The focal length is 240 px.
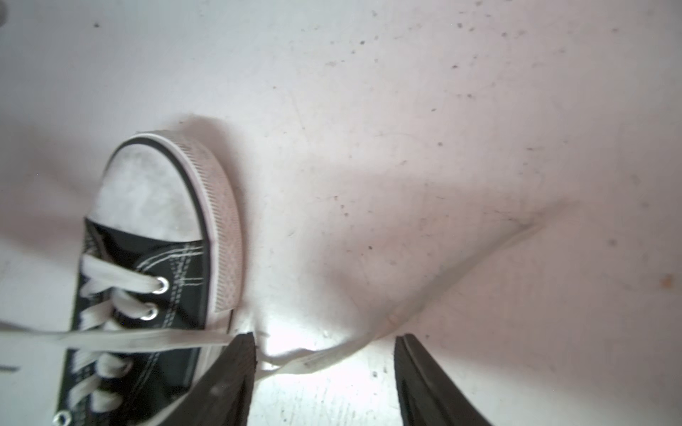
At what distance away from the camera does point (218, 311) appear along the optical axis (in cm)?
13.2

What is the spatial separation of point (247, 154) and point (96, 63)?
145mm

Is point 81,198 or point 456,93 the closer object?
point 456,93

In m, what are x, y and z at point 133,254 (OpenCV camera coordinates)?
(-0.103, 0.020, 0.125)

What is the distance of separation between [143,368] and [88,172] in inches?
5.41

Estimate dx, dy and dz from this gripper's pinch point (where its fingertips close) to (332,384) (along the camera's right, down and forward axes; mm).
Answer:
(1, 40, 40)

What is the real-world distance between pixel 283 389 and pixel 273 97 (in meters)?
0.165

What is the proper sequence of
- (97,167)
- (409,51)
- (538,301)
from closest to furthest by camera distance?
(538,301) → (409,51) → (97,167)

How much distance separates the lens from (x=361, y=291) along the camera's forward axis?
0.136 m

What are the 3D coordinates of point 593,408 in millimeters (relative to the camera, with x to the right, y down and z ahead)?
(126, 87, 114)

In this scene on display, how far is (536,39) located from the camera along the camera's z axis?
131 mm

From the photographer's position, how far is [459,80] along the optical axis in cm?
13.5

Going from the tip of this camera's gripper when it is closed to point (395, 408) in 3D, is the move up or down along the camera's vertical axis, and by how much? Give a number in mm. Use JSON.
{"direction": "down", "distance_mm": 47}

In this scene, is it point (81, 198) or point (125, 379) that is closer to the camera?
point (125, 379)

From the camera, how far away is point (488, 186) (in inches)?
5.06

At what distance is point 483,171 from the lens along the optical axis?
0.130 metres

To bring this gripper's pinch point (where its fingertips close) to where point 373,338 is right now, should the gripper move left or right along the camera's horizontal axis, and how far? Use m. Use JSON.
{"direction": "right", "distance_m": 0.024}

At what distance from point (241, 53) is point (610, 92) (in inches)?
8.28

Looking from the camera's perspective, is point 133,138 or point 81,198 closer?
point 133,138

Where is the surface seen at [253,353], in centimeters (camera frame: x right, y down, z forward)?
(-3.2, 5.6, 10.2)

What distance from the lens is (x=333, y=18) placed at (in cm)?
15.0

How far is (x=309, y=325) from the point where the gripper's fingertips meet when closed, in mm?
47

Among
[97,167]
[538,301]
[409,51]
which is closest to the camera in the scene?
[538,301]

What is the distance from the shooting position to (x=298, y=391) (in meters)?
0.138

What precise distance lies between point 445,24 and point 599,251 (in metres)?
0.139

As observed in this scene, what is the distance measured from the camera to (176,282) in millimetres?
126

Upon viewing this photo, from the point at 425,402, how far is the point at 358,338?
0.064 metres
